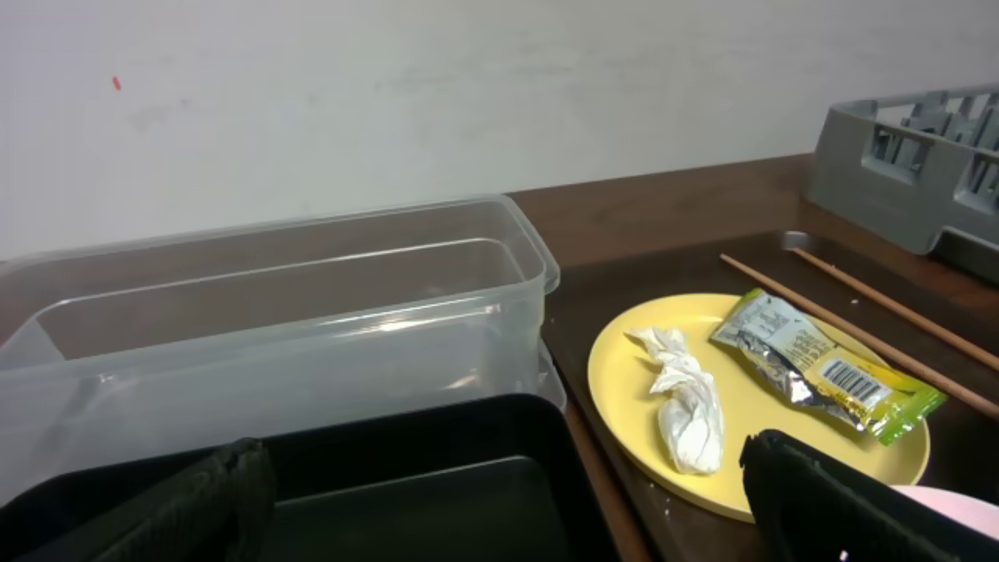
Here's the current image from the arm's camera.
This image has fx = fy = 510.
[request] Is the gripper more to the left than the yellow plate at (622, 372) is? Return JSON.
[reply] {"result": true}
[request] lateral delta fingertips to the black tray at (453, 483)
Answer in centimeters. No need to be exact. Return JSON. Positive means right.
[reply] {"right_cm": -3}
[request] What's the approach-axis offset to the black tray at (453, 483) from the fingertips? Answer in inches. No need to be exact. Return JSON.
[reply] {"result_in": 5}
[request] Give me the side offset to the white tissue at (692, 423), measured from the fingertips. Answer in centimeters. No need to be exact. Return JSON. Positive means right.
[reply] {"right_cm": 10}
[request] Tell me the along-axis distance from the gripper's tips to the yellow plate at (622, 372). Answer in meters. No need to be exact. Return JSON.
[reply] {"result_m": 0.20}
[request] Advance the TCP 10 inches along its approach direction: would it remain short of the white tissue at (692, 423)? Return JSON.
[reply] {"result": false}
